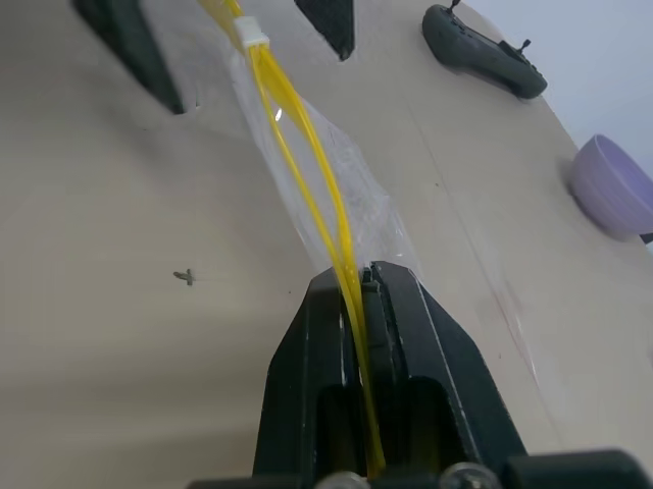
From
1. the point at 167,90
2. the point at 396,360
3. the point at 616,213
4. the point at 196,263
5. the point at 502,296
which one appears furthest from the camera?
the point at 616,213

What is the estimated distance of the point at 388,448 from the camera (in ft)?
0.208

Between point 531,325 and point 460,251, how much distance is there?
7.0 cm

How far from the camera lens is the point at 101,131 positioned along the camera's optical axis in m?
0.174

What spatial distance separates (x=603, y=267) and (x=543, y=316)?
0.549ft

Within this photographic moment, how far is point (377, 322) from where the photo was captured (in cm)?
6.9

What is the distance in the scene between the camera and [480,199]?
1.082ft

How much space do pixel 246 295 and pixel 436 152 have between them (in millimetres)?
226

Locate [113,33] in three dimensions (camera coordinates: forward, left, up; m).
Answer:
(0.118, 0.062, 0.062)

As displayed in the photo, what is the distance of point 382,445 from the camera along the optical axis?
0.064m

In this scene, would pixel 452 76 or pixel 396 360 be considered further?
pixel 452 76

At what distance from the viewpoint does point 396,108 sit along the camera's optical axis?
0.337 meters

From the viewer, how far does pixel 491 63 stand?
1.566ft

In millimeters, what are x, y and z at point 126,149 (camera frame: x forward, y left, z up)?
(177, 87, 41)

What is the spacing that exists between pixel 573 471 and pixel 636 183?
51.9 cm

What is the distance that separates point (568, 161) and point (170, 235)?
532 mm

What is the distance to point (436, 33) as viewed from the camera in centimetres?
45.9

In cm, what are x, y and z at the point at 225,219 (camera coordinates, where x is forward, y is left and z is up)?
(18.7, 4.5, 1.1)

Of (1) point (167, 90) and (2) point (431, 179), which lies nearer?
(1) point (167, 90)

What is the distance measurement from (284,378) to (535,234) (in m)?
0.348

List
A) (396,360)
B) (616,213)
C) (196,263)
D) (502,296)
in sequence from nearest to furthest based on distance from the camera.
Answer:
(396,360) < (196,263) < (502,296) < (616,213)

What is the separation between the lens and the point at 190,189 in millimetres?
185

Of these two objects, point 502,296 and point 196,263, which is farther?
point 502,296
